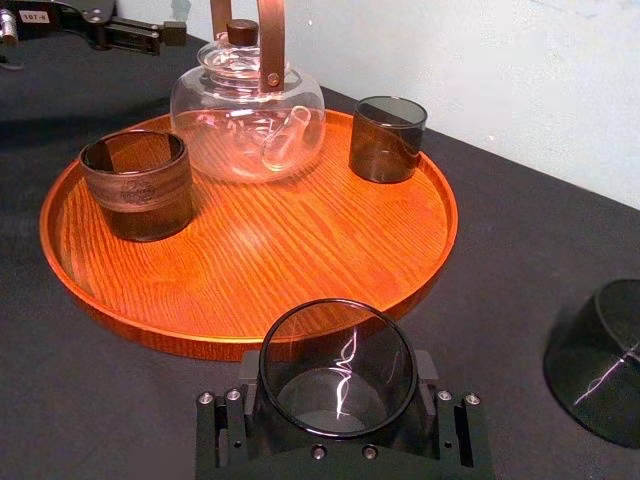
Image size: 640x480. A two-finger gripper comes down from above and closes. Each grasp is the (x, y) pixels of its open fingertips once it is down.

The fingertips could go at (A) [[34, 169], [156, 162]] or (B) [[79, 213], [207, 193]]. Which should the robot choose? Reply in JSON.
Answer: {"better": "B", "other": "finger_hits_object"}

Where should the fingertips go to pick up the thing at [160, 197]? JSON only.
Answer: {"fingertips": [[76, 198], [204, 174]]}

